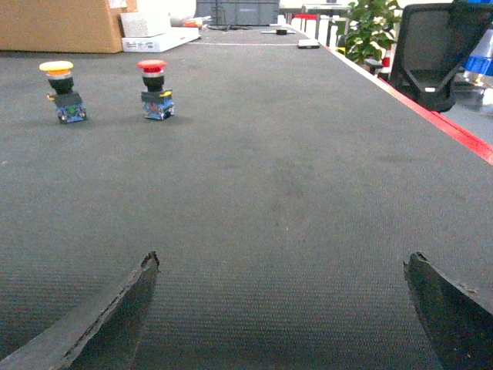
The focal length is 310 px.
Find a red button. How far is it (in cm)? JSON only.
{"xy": [152, 65], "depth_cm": 42.1}
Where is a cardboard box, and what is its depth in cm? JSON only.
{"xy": [177, 36], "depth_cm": 127.1}
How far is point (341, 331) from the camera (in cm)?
18.5
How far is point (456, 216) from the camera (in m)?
0.263
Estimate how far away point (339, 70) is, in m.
0.846
